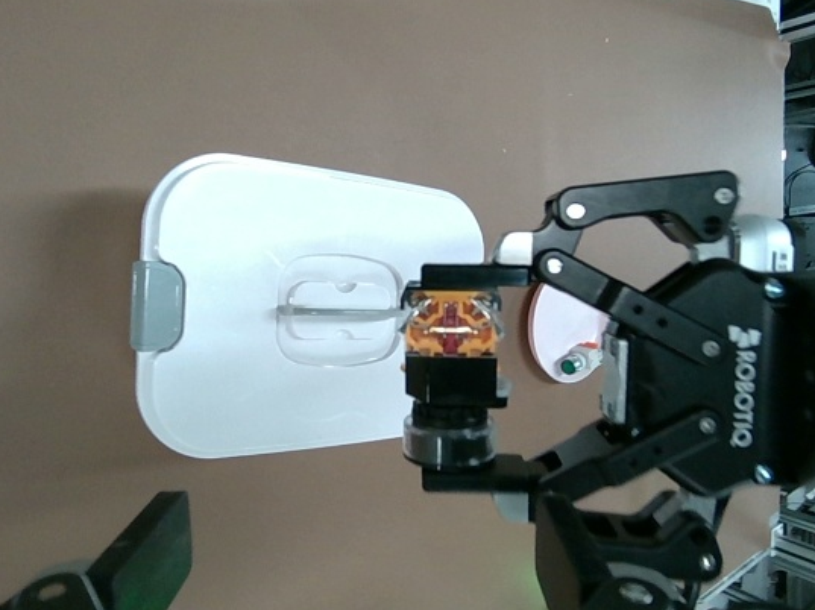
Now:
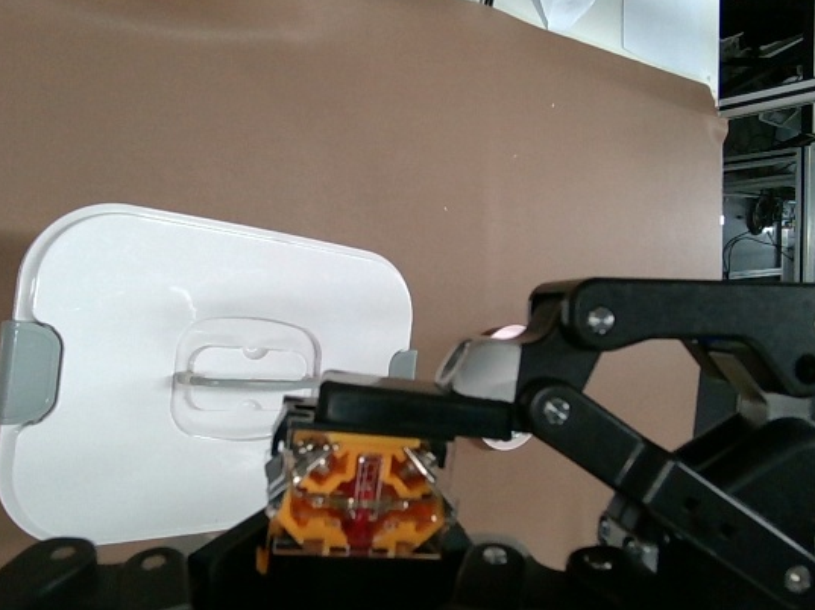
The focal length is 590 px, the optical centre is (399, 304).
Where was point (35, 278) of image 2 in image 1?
[158, 223]
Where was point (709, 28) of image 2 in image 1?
out of view
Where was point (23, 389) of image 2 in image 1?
[156, 320]
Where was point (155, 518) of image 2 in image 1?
[269, 434]
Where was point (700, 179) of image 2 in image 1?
[760, 109]
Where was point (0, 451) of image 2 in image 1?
[140, 376]
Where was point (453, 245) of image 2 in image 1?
[512, 185]
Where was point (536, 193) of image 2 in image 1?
[592, 131]
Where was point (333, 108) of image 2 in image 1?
[394, 56]
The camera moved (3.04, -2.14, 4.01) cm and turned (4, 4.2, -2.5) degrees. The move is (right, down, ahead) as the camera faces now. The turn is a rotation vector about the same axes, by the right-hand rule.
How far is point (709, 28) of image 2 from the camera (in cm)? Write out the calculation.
Same point in image 1: out of view, so can't triangulate
Depth ≈ 125.9 cm
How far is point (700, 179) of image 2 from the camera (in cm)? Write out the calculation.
Same point in image 1: (760, 109)
Lens distortion: small
Without the rotation = (760, 109) rotated by (-4, -4.2, 2.5) degrees = (704, 175)
Disparity in x = 704 − 700 = 4 px, too small to triangulate
Depth ≈ 125.1 cm
